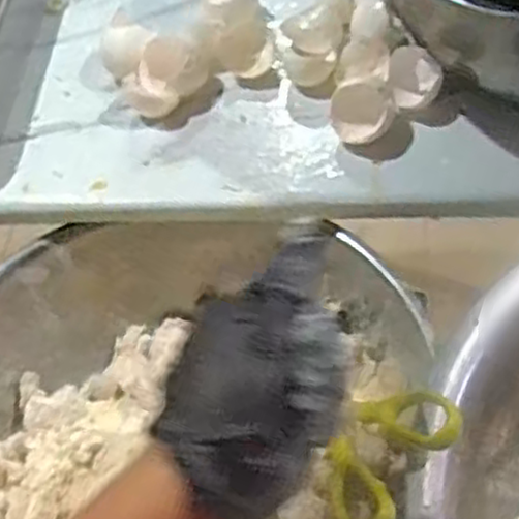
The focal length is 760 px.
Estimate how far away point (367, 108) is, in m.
0.478
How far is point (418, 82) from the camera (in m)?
0.499
